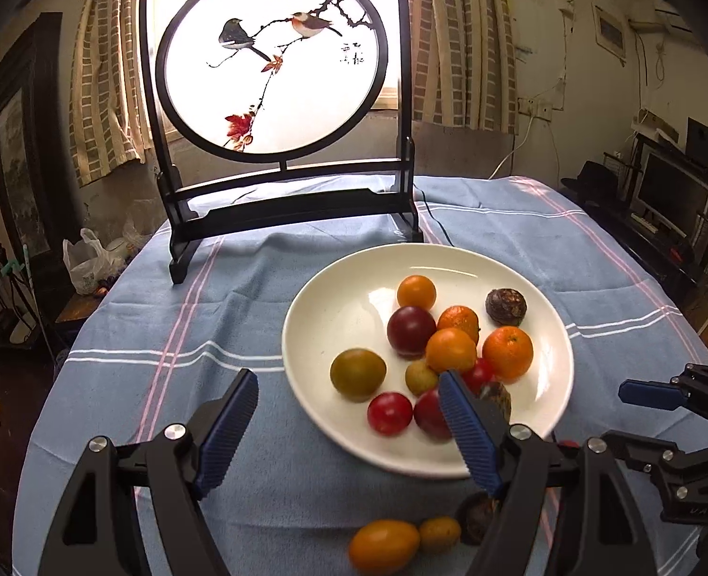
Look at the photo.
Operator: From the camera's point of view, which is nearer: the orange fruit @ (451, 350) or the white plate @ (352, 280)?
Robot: the orange fruit
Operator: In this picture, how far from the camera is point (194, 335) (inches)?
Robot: ~10.5 inches
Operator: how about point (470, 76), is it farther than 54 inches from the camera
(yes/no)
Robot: no
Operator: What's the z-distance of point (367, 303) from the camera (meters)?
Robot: ~0.297 meters
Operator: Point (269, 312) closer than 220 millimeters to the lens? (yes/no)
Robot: no
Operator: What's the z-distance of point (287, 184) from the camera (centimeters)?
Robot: ~58.7 centimeters
